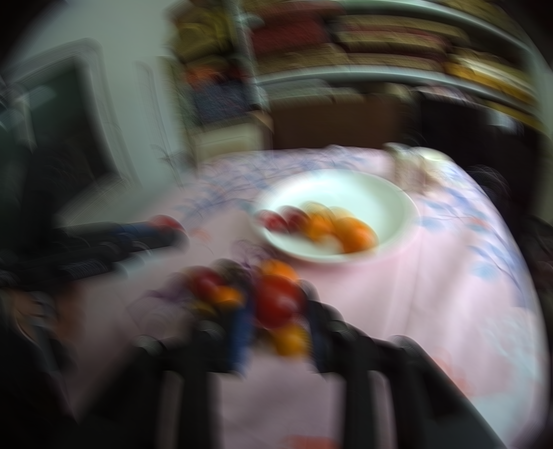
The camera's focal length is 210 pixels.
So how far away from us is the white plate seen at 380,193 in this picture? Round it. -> 36 centimeters
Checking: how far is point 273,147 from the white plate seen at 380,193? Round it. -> 104 centimeters
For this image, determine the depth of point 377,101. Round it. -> 86 centimeters
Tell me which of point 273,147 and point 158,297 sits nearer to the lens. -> point 158,297
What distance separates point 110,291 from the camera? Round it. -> 30 centimeters
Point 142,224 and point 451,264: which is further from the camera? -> point 142,224
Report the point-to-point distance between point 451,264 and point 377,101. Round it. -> 102 centimeters
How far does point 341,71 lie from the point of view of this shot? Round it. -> 85 centimeters
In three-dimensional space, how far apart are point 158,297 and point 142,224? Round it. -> 29 centimeters
